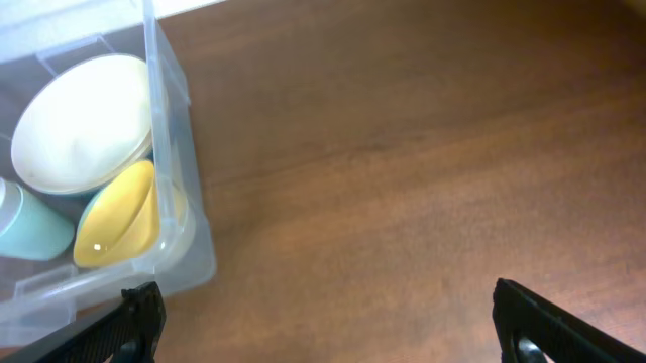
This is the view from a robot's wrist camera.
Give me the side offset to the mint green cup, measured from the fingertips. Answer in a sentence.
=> That's 30.8 cm left.
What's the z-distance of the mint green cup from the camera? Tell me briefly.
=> Estimated at 35.1 cm.
